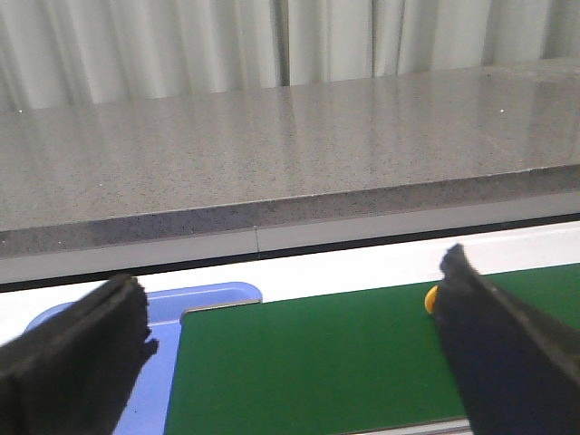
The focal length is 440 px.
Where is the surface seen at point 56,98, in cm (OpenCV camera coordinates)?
(-60.6, -25.6, 116.0)

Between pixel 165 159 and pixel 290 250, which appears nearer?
pixel 290 250

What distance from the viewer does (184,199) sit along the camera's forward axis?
2.005ft

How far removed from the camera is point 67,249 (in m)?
0.597

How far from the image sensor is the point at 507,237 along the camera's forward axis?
642mm

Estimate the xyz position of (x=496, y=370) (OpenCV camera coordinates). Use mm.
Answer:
(38, 32, 84)

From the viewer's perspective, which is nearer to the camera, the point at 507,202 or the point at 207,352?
the point at 207,352

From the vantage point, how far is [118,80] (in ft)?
3.835

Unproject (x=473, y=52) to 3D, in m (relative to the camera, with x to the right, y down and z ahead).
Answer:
(0.490, -0.389, 1.201)

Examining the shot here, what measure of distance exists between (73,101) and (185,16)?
0.376 meters

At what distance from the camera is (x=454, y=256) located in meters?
0.113

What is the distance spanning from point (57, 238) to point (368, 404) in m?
0.452

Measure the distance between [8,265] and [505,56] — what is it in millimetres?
1270

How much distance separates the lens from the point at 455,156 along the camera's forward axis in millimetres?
673

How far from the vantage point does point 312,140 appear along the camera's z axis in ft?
2.590

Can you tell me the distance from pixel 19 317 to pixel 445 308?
0.605 meters

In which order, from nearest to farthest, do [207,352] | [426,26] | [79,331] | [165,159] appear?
[79,331], [207,352], [165,159], [426,26]

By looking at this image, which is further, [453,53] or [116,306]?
[453,53]

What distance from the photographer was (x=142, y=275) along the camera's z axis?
63.4cm

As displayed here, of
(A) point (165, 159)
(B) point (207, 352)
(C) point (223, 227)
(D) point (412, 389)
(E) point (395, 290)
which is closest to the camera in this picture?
(D) point (412, 389)

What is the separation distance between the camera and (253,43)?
1140 mm

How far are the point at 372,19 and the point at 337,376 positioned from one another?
99.1cm

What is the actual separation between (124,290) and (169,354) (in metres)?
0.432
